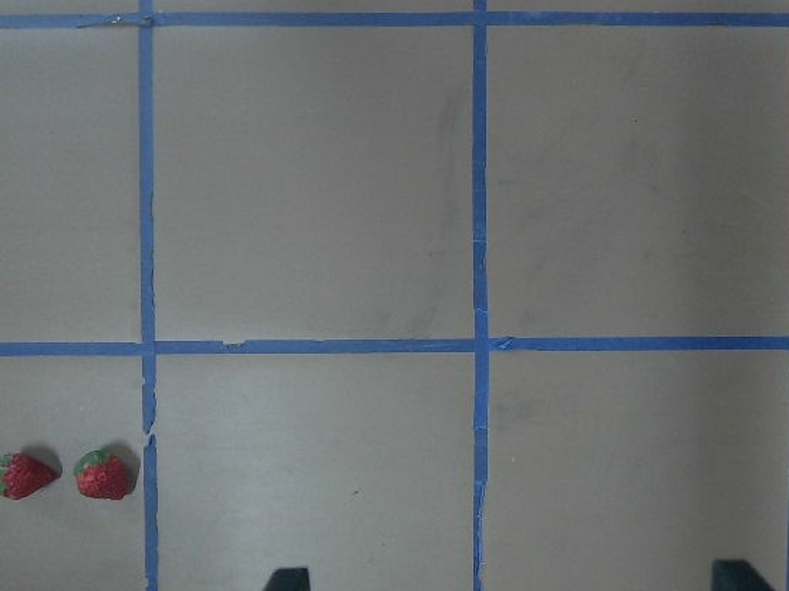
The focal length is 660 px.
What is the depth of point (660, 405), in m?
0.49
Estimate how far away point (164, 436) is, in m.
0.49
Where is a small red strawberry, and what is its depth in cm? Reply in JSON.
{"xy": [23, 475], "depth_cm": 46.1}
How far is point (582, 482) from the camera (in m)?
0.50
